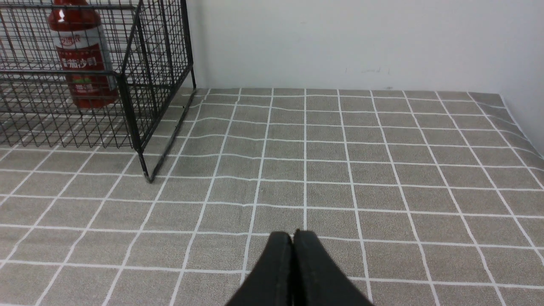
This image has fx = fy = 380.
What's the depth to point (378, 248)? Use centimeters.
33.8 cm

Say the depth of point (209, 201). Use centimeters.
38.8 cm

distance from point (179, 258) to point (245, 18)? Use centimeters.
35.3 cm

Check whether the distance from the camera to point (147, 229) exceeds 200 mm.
yes

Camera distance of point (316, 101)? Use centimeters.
56.3 cm

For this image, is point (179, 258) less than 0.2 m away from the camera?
no

